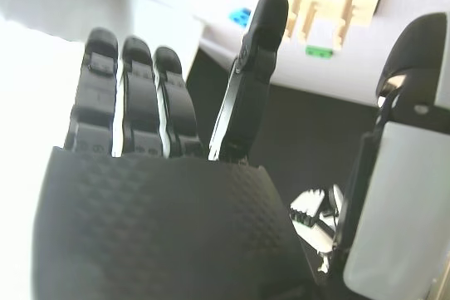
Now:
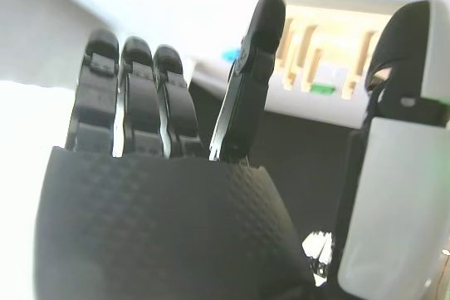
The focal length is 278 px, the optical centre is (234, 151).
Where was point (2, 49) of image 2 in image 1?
[34, 0]
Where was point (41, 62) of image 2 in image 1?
[66, 16]
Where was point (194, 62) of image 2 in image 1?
[203, 26]
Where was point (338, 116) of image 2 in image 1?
[338, 87]
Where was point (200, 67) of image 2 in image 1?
[208, 32]
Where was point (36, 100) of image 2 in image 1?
[60, 52]
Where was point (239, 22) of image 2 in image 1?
out of view
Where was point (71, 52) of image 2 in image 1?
[91, 10]
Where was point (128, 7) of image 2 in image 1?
out of view
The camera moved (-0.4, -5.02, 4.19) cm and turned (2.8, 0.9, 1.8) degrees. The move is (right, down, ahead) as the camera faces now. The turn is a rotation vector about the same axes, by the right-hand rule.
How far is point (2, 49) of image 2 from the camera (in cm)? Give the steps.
Match in image 1: (34, 0)
Lens distortion: too large to triangulate
Depth ≈ 29.3 cm
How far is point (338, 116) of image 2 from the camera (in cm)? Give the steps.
Match in image 1: (338, 87)
Lens distortion: small
Corrected for the turn = (338, 87) rotated by (-2.8, -0.9, -1.8) degrees = (330, 98)
Shift in y = 98 - 116 = -18 px
Pixels from centre = 98 - 151 = -53 px
Depth = (focal length × move down - pixels from centre × move ahead) / shift = (278 × (-5.02) - (-53) × 4.19) / (-18) = (-1395.56 - (-222.07)) / (-18) = -1173.49 / (-18) = 65.2 cm
